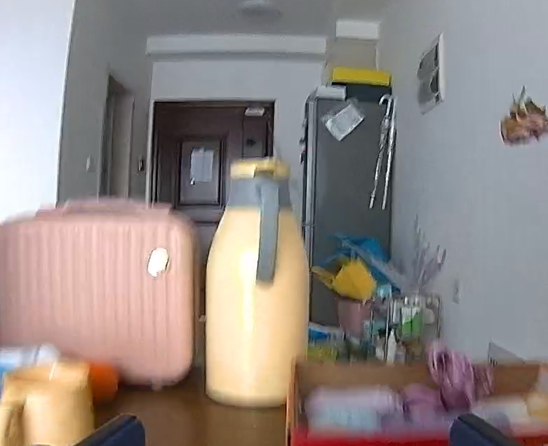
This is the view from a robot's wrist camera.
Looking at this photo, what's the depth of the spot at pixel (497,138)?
1.73 meters
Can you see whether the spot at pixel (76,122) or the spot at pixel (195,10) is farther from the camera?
the spot at pixel (195,10)
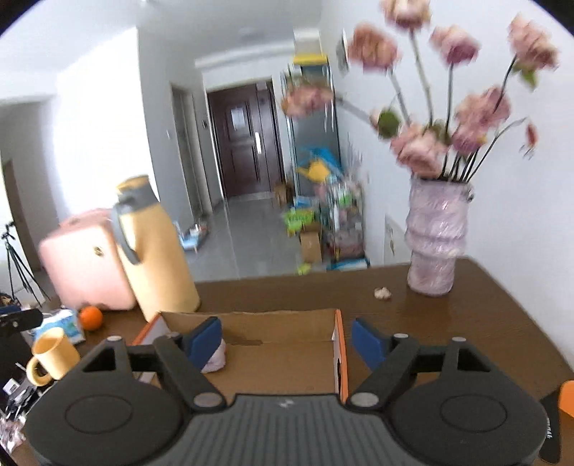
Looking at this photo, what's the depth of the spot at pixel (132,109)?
2.11 meters
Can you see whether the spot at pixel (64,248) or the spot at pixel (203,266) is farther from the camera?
the spot at pixel (203,266)
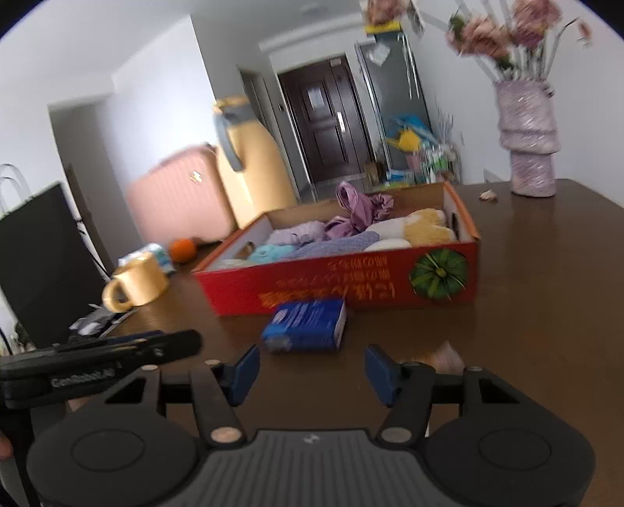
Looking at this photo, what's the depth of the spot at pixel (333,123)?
4.21 meters
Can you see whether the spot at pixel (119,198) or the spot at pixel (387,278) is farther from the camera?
the spot at pixel (119,198)
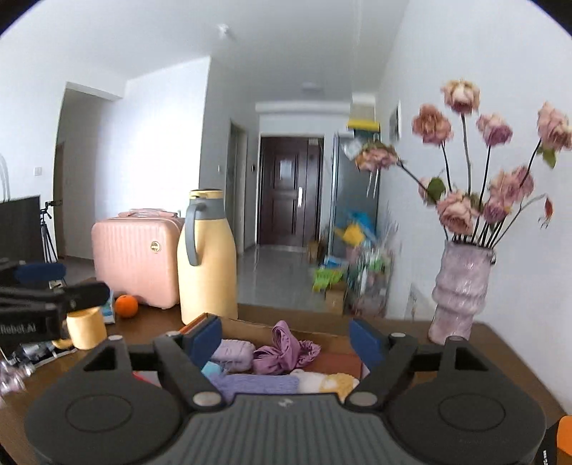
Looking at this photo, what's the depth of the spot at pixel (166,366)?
0.07 meters
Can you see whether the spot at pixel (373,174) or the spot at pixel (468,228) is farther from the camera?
the spot at pixel (373,174)
